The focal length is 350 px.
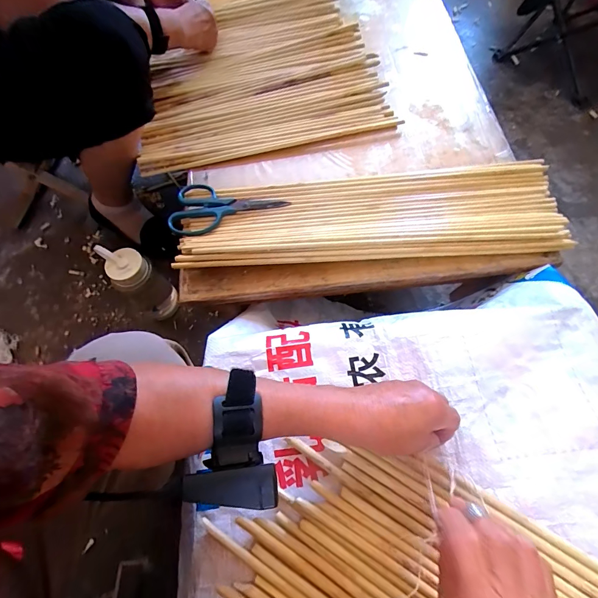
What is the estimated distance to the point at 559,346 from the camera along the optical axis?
1.256 ft

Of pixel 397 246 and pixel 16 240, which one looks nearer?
pixel 397 246

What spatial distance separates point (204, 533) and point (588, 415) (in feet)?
1.30

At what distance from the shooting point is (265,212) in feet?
1.75

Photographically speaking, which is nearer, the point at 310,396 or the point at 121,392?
the point at 121,392

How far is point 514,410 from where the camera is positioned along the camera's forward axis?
1.199ft

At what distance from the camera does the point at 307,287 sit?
0.50m

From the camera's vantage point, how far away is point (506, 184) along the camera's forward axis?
514 mm

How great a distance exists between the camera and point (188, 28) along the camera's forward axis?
0.65m

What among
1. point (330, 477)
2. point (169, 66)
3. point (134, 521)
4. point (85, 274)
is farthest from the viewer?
point (85, 274)

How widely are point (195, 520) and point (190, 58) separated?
0.81 meters

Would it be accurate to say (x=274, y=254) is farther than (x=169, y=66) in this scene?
No

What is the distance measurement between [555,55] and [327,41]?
2.099ft

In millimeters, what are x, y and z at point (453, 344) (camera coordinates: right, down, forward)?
(170, 50, 388)

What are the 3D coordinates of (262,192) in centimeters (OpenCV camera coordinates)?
(-5.8, -16.8, 54.4)

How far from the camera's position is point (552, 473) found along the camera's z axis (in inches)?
13.45

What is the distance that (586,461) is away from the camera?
0.34m

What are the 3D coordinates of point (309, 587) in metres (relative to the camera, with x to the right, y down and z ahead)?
(0.009, 0.251, 0.313)

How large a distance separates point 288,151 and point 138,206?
394 mm

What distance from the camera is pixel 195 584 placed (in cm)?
32.8

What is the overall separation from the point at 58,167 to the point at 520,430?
1.20m

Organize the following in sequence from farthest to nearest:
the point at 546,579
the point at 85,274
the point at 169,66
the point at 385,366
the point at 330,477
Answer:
the point at 85,274 → the point at 169,66 → the point at 385,366 → the point at 330,477 → the point at 546,579

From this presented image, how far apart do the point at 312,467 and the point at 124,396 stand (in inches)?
8.11
